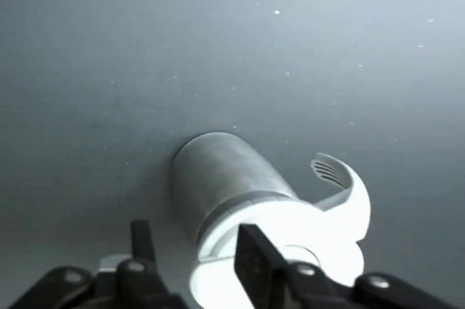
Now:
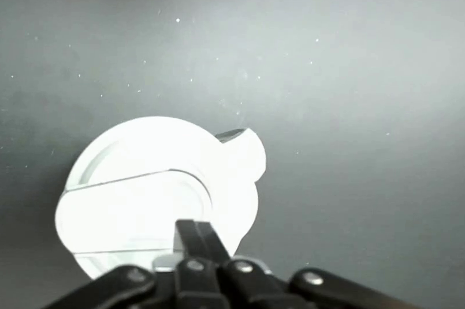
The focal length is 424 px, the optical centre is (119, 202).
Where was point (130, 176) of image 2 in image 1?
hidden
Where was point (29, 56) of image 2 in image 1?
[128, 61]
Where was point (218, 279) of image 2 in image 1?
on the gripper
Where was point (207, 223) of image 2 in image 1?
moved
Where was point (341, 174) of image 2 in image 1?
[439, 160]
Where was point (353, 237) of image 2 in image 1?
[445, 220]
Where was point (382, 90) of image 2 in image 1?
out of view
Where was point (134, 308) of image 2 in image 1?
on the gripper
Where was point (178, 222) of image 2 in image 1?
moved
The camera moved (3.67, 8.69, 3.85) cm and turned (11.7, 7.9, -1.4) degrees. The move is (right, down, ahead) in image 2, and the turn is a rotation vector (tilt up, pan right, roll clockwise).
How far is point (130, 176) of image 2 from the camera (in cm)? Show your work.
Match in image 1: hidden, so can't triangulate
Estimated depth ≈ 18.7 cm
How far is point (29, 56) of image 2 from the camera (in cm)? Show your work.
Match in image 1: (128, 61)
Lens distortion: small
With the camera's turn undone = (128, 61) rotated by (-11.7, -7.9, 1.4) degrees = (72, 151)
Parallax in y = 151 − 56 = 95 px
Pixels from centre = 151 − 202 = -51 px
Depth = (focal length × move down − pixels from centre × move ahead) ÷ parallax = (424 × 8.69 − (-51) × 3.85) ÷ 95 = (3684.56 − (-196.35)) ÷ 95 = 3880.91 ÷ 95 = 40.9 cm
